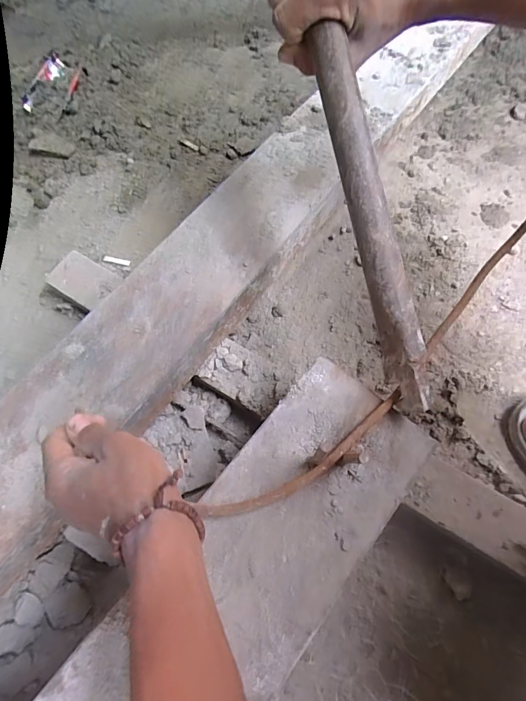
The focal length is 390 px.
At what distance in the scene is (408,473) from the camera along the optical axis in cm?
30.5

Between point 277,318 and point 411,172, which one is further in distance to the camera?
point 411,172

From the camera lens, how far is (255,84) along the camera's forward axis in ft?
2.339

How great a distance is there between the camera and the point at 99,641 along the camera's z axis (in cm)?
26.9

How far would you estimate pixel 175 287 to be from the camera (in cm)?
44.0

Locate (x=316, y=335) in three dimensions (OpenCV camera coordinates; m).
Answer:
(0.071, -0.020, 0.518)

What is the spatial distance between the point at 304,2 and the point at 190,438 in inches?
15.92

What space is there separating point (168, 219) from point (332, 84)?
1.200 ft

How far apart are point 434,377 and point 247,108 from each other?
549 mm

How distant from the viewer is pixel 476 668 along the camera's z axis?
377 mm

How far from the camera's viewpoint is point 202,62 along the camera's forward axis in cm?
73.9

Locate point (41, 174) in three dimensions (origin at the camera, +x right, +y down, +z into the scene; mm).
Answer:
(-363, -288, 635)

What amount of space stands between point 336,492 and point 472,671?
260 mm

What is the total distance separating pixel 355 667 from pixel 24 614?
33.3 cm

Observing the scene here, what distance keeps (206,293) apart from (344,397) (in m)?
0.199

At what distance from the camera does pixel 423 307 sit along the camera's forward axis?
526mm

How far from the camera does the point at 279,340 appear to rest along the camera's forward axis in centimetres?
51.5

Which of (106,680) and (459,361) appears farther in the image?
(459,361)

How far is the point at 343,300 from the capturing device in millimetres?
538

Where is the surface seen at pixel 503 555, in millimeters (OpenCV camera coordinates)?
(230, 197, 373)

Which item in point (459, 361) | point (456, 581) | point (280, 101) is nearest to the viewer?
point (456, 581)

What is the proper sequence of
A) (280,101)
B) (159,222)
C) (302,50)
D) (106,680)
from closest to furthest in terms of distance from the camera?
(106,680) → (302,50) → (159,222) → (280,101)

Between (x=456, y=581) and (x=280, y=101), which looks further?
(x=280, y=101)
